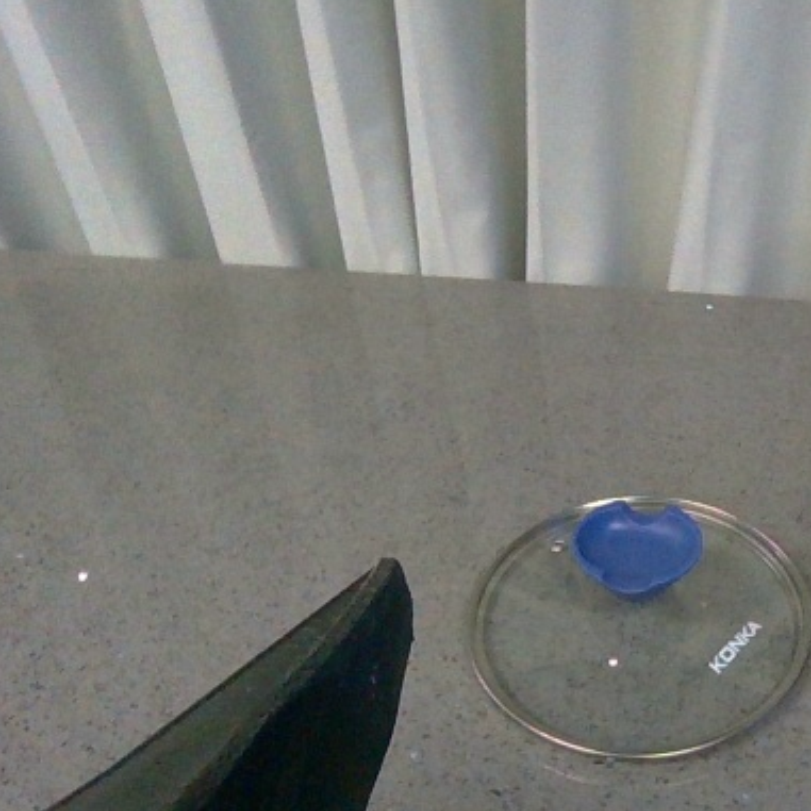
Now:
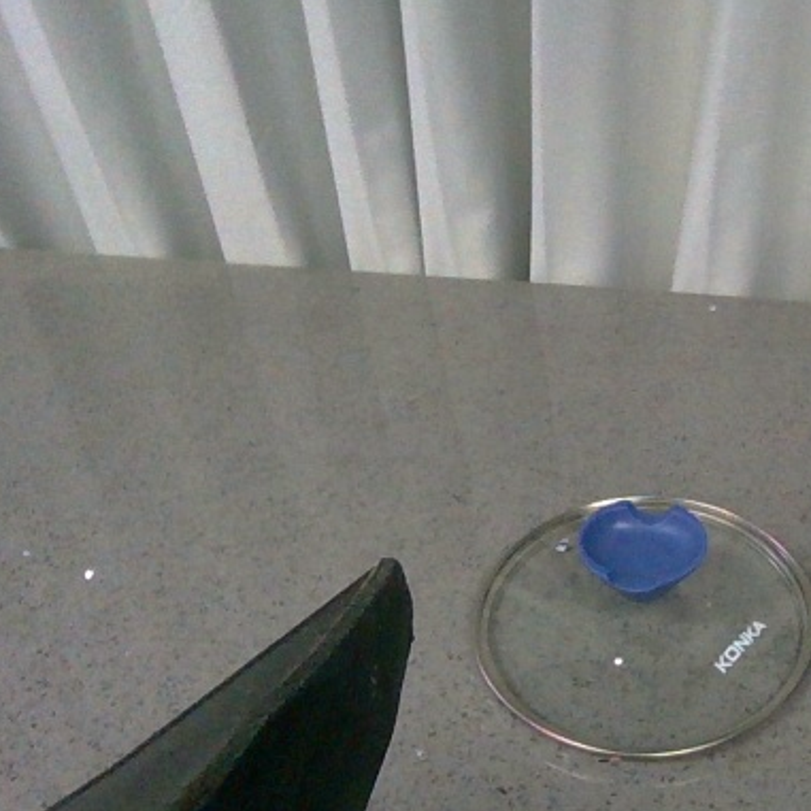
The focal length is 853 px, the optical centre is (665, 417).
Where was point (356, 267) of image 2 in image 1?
[352, 267]
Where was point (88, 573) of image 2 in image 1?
[82, 575]
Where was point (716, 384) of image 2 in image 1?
[712, 383]
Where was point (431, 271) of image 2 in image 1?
[427, 271]
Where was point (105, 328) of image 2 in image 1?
[100, 330]
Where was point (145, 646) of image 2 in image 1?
[139, 648]
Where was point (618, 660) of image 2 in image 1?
[613, 661]
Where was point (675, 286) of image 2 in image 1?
[672, 285]
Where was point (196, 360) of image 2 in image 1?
[192, 362]
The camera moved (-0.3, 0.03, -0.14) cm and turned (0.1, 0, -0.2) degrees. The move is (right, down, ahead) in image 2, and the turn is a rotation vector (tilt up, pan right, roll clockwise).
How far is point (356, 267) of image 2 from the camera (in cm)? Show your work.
Same point in image 1: (352, 267)
Lens distortion: small
Corrected for the turn = (352, 267) rotated by (-0.1, 0, 0.2) degrees = (353, 267)
Parallax in x = 353 - 356 = -3 px, too small to triangulate
Depth by eye ≈ 78.2 cm
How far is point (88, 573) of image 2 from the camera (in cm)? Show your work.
Same point in image 1: (82, 575)
Lens distortion: small
Corrected for the turn = (82, 575) rotated by (-0.1, 0, 0.2) degrees = (81, 575)
Parallax in x = 81 - 88 = -7 px, too small to triangulate
Depth by eye ≈ 45.1 cm
